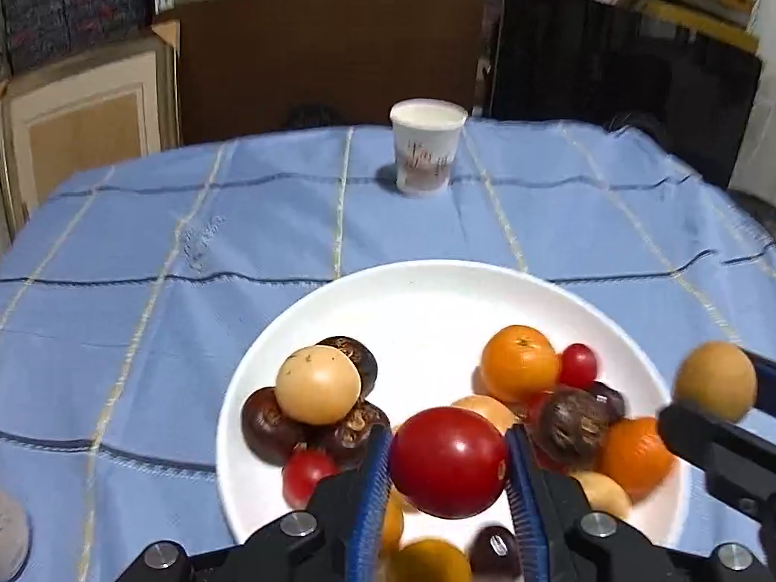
If the camera's near clipping plane were pushed steadily outward, which of the white paper cup at pixel (427,146) or the large red tomato at pixel (450,461) would get clipped first? the large red tomato
Does the large red tomato at pixel (450,461) miss out on being the less distant of it and the white paper cup at pixel (427,146) from the lens? no
